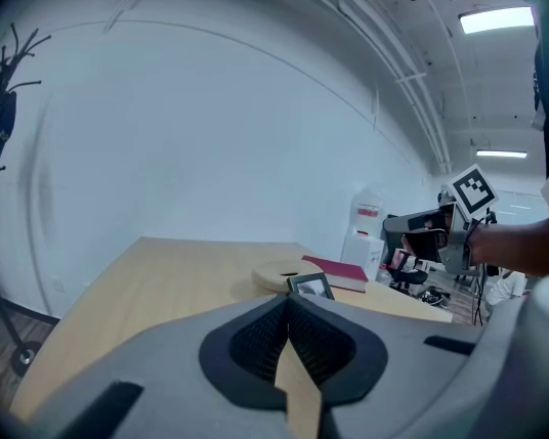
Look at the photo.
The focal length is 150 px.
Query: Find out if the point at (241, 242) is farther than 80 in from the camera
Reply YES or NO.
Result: NO
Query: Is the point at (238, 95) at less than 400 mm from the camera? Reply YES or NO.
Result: NO
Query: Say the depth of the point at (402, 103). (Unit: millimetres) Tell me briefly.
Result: The point at (402, 103) sits 1831 mm from the camera.
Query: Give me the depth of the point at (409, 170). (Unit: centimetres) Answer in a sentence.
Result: Along the camera's viewing axis, the point at (409, 170) is 210.9 cm out.
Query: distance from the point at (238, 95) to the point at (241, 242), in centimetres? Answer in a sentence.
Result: The direct distance between the point at (238, 95) and the point at (241, 242) works out to 93.2 cm.
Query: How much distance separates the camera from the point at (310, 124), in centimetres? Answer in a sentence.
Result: From the lens, the point at (310, 124) is about 106.9 cm away.
